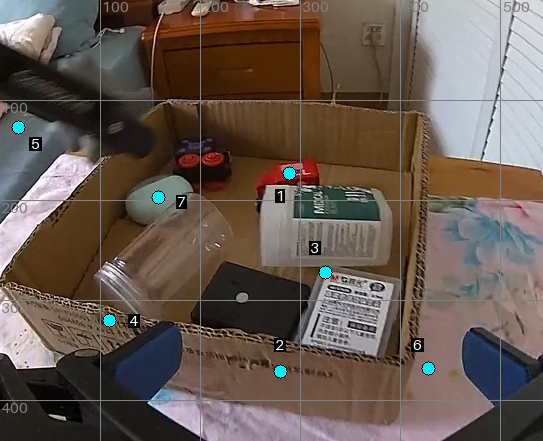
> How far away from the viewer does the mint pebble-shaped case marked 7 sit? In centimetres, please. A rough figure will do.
It's about 35 cm away.
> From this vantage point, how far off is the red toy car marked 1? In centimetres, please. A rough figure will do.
Depth: 35 cm.
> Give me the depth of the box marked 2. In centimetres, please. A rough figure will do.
I'd estimate 20 cm.
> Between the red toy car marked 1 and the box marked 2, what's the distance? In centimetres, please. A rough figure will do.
roughly 18 cm
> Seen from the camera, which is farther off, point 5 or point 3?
Point 5 is the more distant one.
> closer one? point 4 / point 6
Point 4 is nearer the lens.
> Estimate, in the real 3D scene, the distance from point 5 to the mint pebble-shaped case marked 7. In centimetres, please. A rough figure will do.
~62 cm
